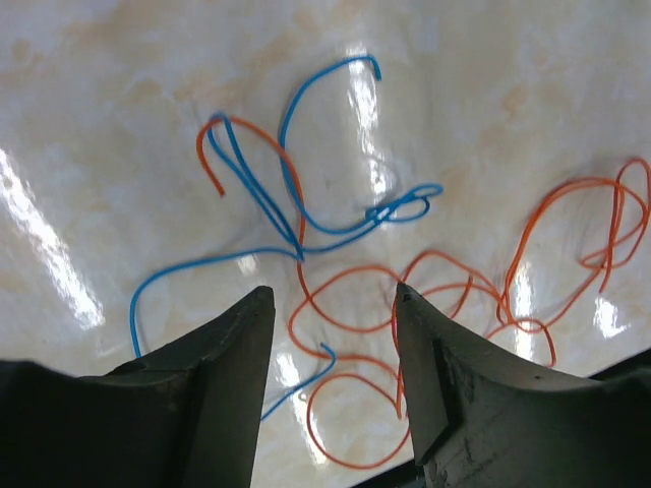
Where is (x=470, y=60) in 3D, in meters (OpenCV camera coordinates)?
(0.060, -0.080, 0.170)

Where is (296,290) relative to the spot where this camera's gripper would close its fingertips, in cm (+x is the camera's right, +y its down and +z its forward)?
(-1.7, 0.2, 3.8)

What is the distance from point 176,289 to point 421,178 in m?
0.120

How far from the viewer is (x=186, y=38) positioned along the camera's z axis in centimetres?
13.7

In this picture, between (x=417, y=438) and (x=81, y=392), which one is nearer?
(x=81, y=392)

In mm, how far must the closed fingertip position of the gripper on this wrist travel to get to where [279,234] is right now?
42

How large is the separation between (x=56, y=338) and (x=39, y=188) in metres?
0.063

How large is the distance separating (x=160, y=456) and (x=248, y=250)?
0.384 ft

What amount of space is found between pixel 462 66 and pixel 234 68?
0.096m

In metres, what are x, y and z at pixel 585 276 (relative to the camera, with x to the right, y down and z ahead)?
(0.158, 0.019, 0.244)

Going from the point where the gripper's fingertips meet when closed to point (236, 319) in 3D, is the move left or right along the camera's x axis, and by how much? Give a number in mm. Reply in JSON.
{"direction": "left", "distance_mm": 27}

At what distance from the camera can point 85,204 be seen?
147mm

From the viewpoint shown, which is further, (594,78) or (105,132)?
(594,78)

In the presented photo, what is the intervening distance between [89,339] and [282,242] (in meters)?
0.091

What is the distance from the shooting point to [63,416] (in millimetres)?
41

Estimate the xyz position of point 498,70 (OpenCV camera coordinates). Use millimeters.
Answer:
(75, -78, 176)

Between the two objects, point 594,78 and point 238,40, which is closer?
point 238,40

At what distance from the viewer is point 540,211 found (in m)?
0.212

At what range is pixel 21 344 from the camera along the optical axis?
15.9 cm

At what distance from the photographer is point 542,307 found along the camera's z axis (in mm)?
243

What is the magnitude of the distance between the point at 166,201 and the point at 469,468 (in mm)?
136

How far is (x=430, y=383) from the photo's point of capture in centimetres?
9.2

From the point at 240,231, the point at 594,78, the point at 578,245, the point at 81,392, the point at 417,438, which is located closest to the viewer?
the point at 81,392

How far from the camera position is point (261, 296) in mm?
131

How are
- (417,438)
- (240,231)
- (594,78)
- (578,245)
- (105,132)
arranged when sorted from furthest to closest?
1. (578,245)
2. (594,78)
3. (240,231)
4. (105,132)
5. (417,438)

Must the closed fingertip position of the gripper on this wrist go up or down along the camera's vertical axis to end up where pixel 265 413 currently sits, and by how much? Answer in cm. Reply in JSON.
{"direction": "down", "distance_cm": 7.0}

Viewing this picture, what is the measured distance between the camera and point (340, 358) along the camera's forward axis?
21.0cm
